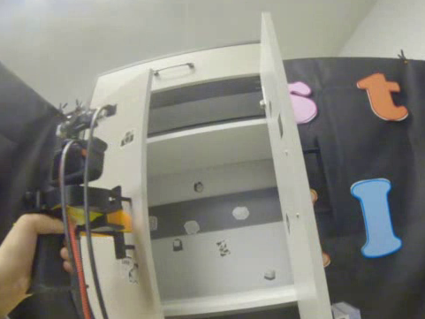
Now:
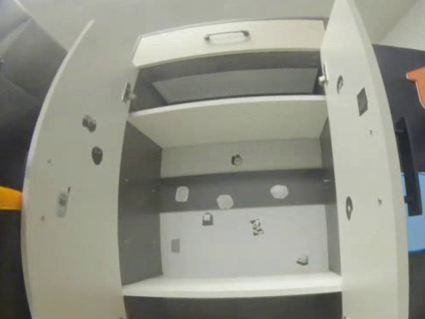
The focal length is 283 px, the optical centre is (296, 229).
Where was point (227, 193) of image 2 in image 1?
[193, 218]
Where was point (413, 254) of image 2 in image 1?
[375, 260]
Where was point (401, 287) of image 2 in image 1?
[321, 294]
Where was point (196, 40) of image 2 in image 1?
[146, 77]
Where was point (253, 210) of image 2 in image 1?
[218, 233]
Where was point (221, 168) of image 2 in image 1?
[185, 196]
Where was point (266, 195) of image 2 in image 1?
[229, 218]
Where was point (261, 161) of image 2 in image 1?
[222, 185]
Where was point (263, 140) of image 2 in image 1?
[221, 165]
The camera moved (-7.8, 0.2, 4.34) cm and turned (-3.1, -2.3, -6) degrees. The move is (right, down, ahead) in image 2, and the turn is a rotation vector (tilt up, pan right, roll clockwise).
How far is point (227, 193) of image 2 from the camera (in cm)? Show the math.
Same point in image 1: (193, 218)
Lens distortion: too large to triangulate
Depth by eye ~ 81.9 cm
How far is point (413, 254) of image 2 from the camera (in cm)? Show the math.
Same point in image 1: (375, 260)
Lens distortion: too large to triangulate
Depth by eye ~ 91.4 cm
